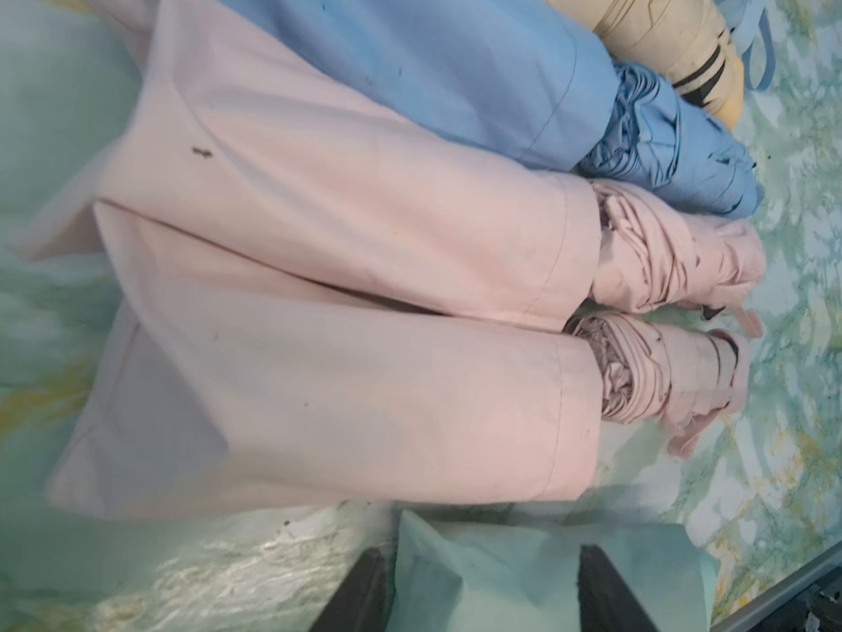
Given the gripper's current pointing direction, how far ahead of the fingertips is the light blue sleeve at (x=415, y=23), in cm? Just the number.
11.3
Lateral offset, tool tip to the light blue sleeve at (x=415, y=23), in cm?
1.9 to the left
